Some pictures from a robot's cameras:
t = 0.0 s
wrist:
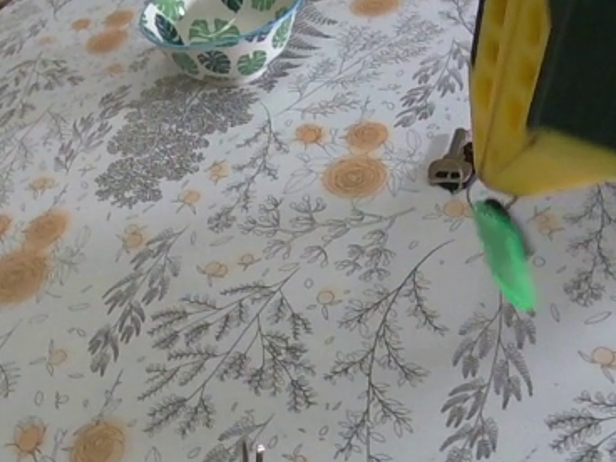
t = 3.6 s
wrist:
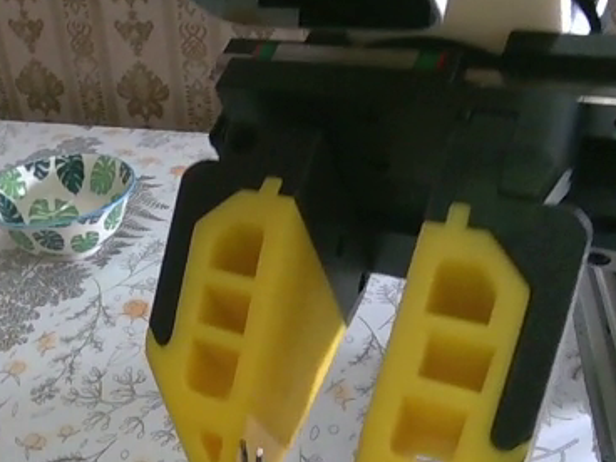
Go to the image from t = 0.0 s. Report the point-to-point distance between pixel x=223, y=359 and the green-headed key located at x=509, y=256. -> 17.0 centimetres.
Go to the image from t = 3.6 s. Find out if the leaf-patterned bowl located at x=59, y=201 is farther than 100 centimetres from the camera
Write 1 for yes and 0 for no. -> 0
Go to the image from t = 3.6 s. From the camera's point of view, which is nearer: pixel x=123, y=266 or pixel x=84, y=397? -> Pixel x=84, y=397.
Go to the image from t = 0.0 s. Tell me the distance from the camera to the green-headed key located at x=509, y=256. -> 20.4 centimetres.
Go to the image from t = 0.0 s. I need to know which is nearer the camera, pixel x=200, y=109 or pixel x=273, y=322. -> Pixel x=273, y=322.
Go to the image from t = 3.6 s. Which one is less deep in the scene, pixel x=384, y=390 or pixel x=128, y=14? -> Pixel x=384, y=390.
